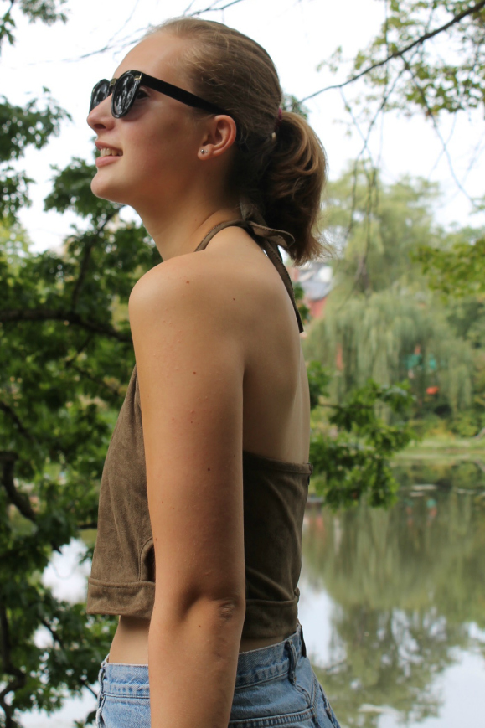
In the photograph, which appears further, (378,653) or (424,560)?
(424,560)

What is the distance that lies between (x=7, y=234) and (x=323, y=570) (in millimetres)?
3844

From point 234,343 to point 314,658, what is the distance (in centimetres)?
461

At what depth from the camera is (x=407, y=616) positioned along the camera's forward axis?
17.4 feet

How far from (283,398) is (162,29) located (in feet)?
1.34

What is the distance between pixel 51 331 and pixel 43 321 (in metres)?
0.06

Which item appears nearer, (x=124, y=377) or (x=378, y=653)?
(x=124, y=377)

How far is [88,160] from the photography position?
277 cm

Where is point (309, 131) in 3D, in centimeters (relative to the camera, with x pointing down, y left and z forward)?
(-25, -7, 77)

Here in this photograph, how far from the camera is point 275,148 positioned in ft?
2.48

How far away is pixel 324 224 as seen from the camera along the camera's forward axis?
91 cm

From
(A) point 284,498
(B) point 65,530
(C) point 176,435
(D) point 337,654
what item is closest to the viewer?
(C) point 176,435

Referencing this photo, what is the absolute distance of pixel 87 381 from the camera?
3162mm

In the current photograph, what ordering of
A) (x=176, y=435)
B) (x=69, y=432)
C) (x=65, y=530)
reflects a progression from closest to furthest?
1. (x=176, y=435)
2. (x=65, y=530)
3. (x=69, y=432)

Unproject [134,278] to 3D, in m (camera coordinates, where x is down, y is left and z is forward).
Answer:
(-0.36, 0.46, 3.08)

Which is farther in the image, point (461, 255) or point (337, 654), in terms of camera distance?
point (337, 654)

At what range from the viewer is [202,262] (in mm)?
521

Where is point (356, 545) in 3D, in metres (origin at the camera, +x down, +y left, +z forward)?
(1.55, -0.97, 6.38)

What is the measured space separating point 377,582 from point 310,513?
1.68 m

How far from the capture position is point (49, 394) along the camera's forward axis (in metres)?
3.16

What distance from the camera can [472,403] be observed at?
8.48 m

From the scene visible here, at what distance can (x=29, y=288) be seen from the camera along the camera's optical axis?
9.91ft

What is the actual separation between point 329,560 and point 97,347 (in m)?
3.65
